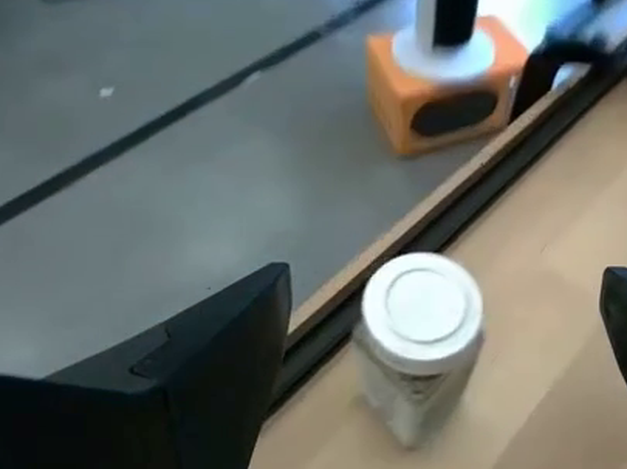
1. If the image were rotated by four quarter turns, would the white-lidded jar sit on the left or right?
Right.
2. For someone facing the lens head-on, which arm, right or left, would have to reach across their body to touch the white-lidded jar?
Right.
